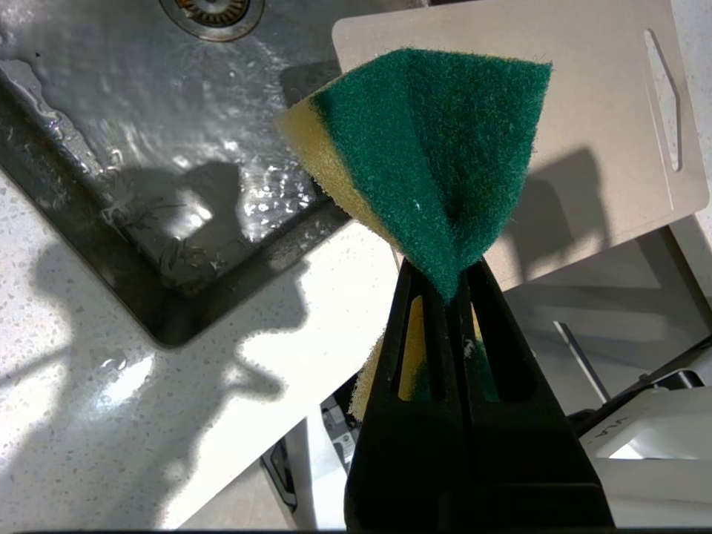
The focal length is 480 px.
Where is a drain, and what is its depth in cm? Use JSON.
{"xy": [230, 23], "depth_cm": 47.7}
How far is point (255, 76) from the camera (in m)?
0.487
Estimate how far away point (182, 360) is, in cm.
34.4
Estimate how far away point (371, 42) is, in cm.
32.2
